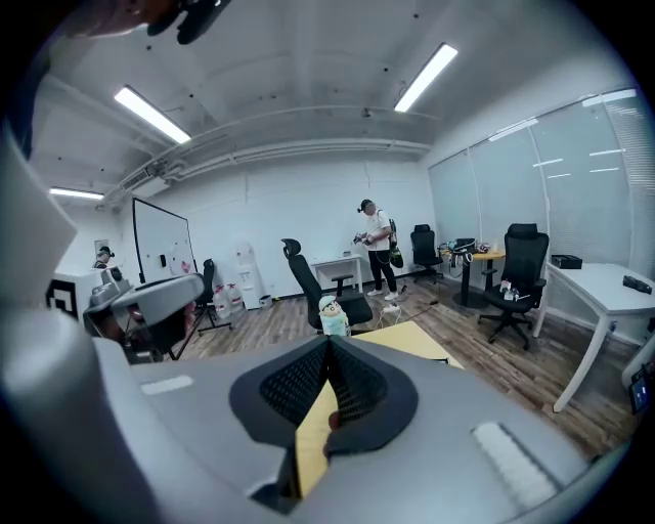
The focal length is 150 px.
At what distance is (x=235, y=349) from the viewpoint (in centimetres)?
153.6

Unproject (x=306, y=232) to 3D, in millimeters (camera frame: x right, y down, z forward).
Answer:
(-471, -504, 2792)

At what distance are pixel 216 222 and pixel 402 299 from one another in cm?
363.2

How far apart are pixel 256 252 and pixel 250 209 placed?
81.7 centimetres

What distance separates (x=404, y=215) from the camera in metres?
2.936

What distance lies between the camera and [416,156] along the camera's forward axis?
9.082ft

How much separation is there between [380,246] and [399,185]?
61.28 inches

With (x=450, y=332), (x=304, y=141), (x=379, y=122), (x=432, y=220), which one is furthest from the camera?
(x=432, y=220)

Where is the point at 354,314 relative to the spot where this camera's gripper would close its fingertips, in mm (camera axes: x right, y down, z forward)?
(188, 388, 1099)

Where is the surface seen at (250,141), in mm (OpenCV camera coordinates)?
(-1511, -2187, 2244)

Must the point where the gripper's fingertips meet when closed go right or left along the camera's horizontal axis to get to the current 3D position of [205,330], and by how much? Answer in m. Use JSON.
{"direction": "left", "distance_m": 1.904}

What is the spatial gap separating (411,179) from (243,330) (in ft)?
13.536

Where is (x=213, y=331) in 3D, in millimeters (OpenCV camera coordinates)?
(-1836, 1097, 1924)

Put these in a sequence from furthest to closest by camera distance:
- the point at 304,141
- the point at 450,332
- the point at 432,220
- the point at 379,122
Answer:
the point at 432,220, the point at 379,122, the point at 304,141, the point at 450,332

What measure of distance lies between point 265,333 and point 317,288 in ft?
3.746

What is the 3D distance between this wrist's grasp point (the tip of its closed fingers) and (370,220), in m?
2.353

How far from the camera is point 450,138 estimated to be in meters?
1.838

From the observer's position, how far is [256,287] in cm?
265.1

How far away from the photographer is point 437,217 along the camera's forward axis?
277.3 centimetres

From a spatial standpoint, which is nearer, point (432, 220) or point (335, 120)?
point (335, 120)

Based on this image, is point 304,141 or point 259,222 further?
point 259,222

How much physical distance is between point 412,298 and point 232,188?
147.72 inches

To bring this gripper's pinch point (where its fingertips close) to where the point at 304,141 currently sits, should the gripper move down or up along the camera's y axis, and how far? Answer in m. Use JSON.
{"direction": "up", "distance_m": 1.921}

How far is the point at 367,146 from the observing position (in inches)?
90.45

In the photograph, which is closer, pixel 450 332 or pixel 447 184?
pixel 450 332

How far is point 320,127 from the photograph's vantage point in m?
2.375

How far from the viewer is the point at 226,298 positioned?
251.1 centimetres
